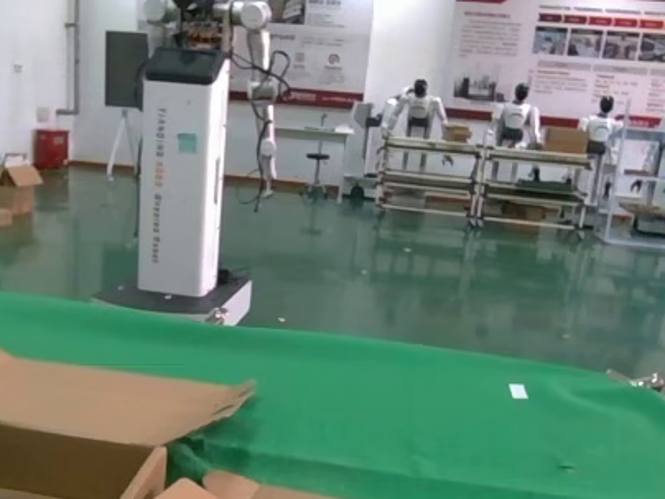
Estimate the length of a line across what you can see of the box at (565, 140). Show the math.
Actual span ~ 35.5 cm
Edges: (548, 138), (587, 143)
Apparent span = sqrt((587 - 548)**2 + (143 - 138)**2) = 39 px
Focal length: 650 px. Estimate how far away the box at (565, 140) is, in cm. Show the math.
Distance from the camera = focal length * actual span / apparent span = 650 * 35.5 / 39 = 591.7 cm
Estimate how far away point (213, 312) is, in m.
2.499
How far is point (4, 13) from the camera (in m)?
6.058
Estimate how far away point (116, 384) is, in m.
0.641
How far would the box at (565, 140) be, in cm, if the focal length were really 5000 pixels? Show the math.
Distance from the camera = focal length * actual span / apparent span = 5000 * 35.5 / 39 = 4551.3 cm
